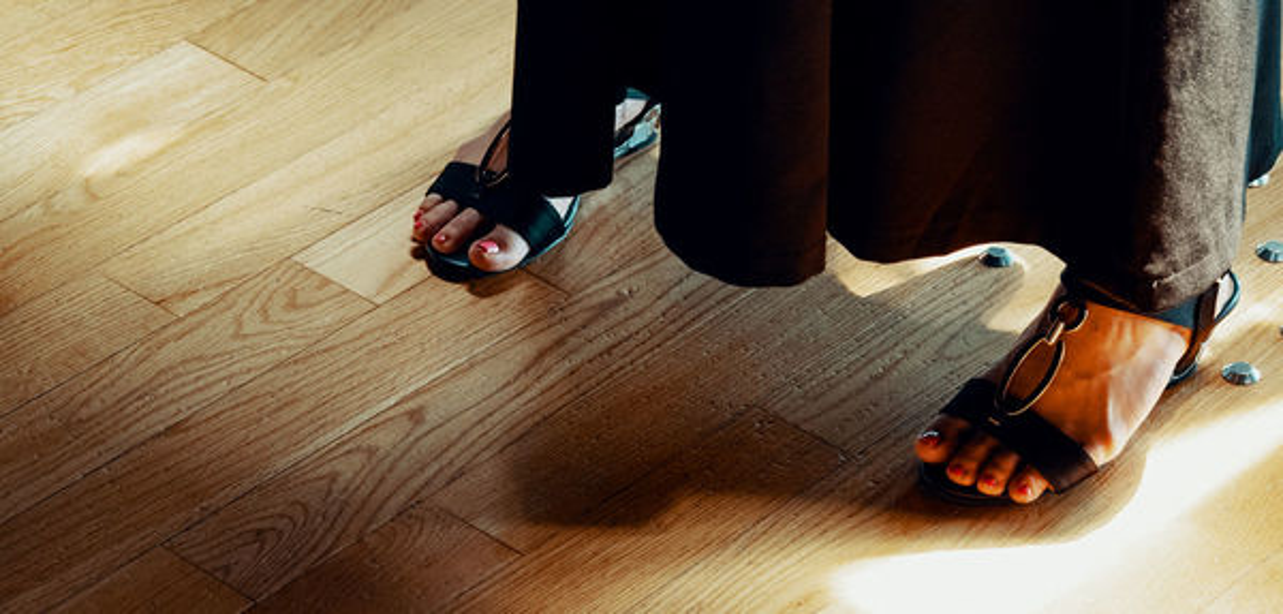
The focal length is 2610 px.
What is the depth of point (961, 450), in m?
1.496
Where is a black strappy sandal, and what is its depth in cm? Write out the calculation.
Pixel: (1036, 426)
Edges: (924, 486), (1232, 272)
Span in the image = sqrt((1232 - 924)^2 + (486 - 272)^2) = 375 px
Actual span ≈ 21.6 cm
Depth = focal length * actual span / span in the image = 2610 * 21.6 / 375 = 150.3 cm
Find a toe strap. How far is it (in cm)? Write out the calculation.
Pixel: (1025, 435)
Edges: (959, 392), (1089, 476)
Span in the image = sqrt((1089 - 959)^2 + (476 - 392)^2) = 155 px
Actual span ≈ 8.9 cm
Depth = focal length * actual span / span in the image = 2610 * 8.9 / 155 = 149.9 cm
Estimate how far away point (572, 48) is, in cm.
147.5
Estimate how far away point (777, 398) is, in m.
1.563
